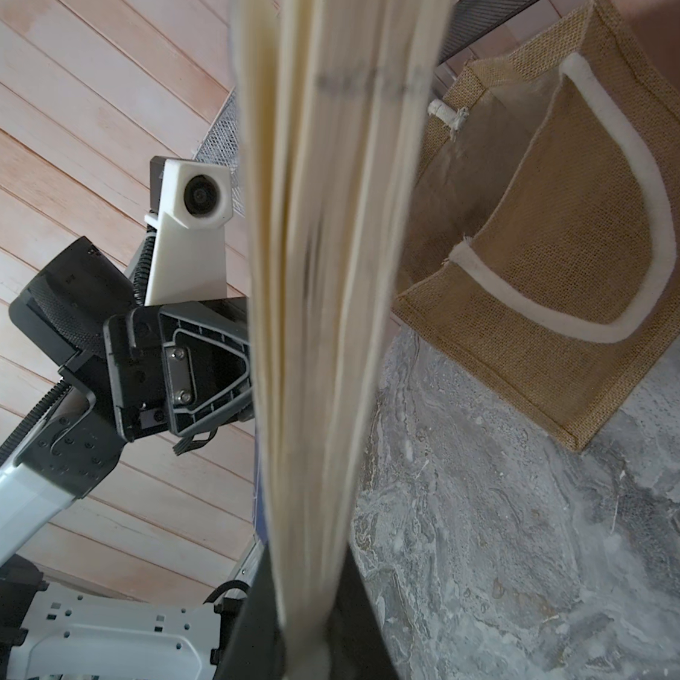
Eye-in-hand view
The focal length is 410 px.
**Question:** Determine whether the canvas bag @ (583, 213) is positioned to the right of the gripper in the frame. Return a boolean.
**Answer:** true

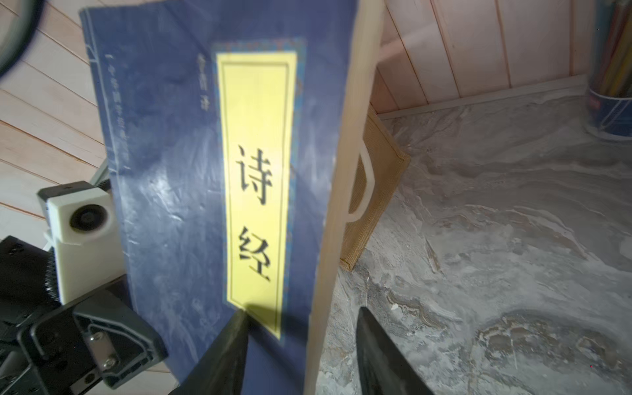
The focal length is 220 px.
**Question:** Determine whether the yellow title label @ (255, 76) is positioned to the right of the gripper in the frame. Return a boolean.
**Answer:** false

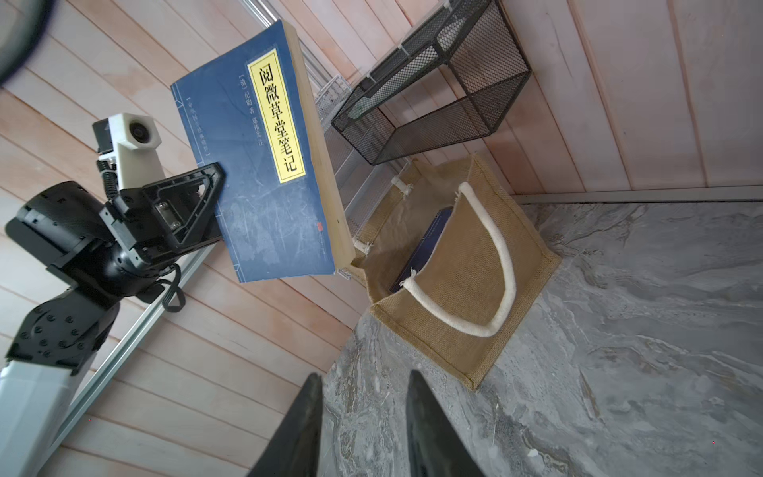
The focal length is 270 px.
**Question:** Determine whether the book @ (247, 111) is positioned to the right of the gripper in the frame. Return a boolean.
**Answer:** false

